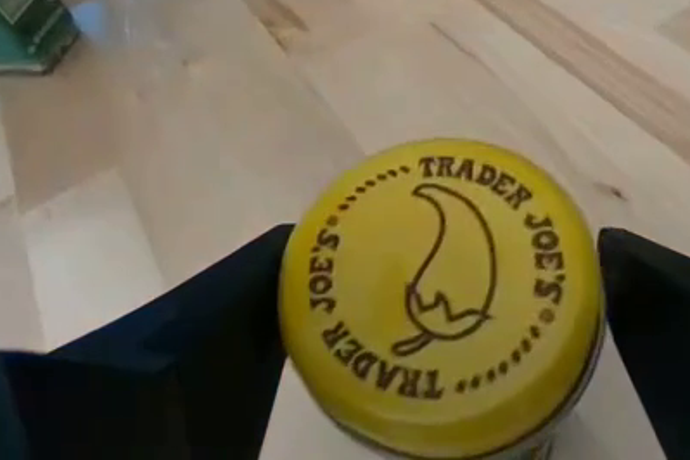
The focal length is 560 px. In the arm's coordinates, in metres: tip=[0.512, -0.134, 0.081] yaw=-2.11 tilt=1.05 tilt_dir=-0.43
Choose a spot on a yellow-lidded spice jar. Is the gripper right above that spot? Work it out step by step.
Yellow-lidded spice jar: at (440, 294)
Spot straight below the gripper: (435, 252)
Offset right in the picture ≈ 0.002 m
Offset up in the picture ≈ -0.020 m
Picture right, in the arm's axes = (cos(yaw), sin(yaw)) = (cos(-2.11), sin(-2.11)) = (-0.513, -0.858)
Picture up, in the arm's axes = (-sin(yaw), cos(yaw)) = (0.858, -0.513)
Move = offset right × picture right + offset up × picture up = 0.002 × (-0.513, -0.858) + (-0.020) × (0.858, -0.513) = (-0.018, 0.009) m
Goal = tip + move = (0.512, -0.134) + (-0.018, 0.009) = (0.494, -0.125) m
Distance to move = √((-0.018)² + 0.009²) = 0.02012 m
Lined up (within 0.02 m)? 0.02012 ≥ 0.02, so no
